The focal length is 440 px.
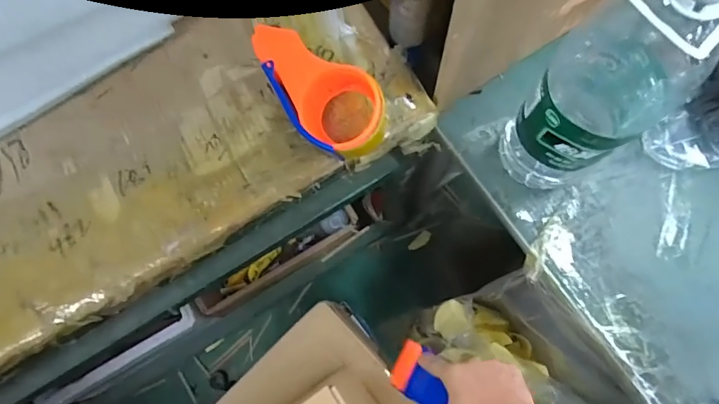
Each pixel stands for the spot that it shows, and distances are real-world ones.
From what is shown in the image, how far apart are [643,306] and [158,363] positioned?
1.084m

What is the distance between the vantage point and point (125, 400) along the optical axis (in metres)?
1.112

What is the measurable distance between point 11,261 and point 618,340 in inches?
26.09

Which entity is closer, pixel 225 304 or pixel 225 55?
pixel 225 55

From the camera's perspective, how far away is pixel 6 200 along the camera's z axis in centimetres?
48.0

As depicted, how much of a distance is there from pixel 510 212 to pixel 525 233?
30mm

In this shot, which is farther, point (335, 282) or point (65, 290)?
point (335, 282)

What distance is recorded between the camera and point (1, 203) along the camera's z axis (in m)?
0.481

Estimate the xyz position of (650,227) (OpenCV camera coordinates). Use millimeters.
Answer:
(345, 30, 524)

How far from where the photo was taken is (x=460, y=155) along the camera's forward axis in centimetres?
56.1

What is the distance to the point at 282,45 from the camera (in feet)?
1.417

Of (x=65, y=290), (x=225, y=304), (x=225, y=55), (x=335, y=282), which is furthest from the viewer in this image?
(x=335, y=282)

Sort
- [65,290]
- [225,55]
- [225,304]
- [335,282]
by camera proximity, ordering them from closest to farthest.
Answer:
[65,290] → [225,55] → [225,304] → [335,282]

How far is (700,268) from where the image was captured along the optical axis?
0.509 metres

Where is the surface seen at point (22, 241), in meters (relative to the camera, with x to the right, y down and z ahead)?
(-0.358, 0.042, 0.470)

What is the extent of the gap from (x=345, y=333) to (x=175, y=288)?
0.243 m

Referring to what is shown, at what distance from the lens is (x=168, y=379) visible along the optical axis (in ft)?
3.845

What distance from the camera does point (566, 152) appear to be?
426 millimetres

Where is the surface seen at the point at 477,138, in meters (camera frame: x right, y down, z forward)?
(0.149, -0.081, 0.561)

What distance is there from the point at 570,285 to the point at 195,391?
103.8cm

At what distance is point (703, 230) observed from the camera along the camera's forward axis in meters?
0.519

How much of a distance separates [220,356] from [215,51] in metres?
0.921

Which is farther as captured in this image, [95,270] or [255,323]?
[255,323]
